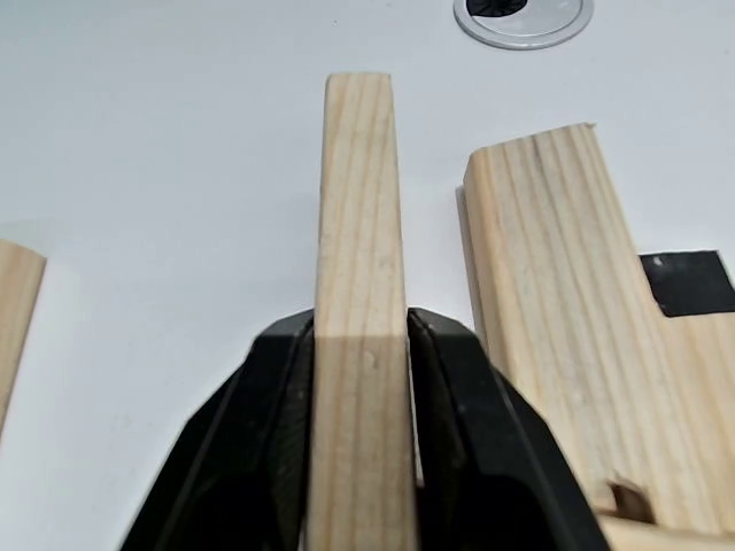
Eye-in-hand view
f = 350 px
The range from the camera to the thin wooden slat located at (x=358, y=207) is 9 cm.
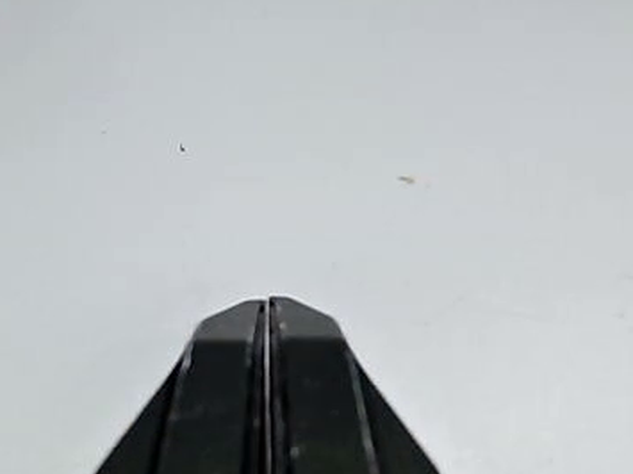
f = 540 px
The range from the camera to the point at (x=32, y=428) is 11 cm.
